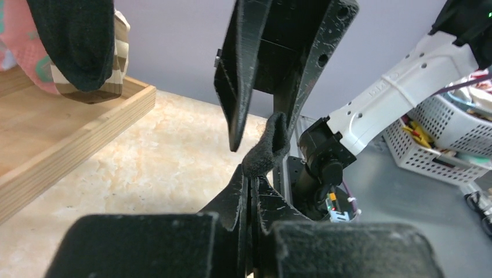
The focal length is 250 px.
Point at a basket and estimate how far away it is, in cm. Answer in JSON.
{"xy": [460, 132], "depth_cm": 57.3}
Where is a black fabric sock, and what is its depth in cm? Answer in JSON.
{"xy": [74, 22], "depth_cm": 21.9}
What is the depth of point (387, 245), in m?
0.032
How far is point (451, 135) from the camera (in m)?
0.585
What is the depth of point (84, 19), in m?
0.216
